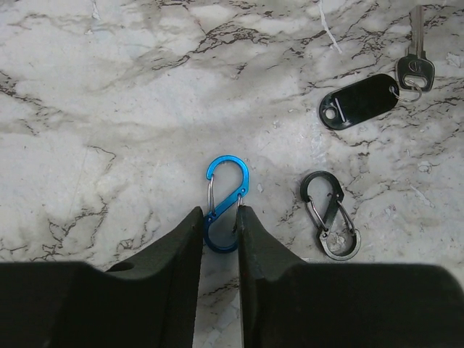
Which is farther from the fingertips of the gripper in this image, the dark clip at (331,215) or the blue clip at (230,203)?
The dark clip

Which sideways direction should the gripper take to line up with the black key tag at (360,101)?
Right

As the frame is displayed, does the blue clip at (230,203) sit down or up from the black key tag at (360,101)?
Down

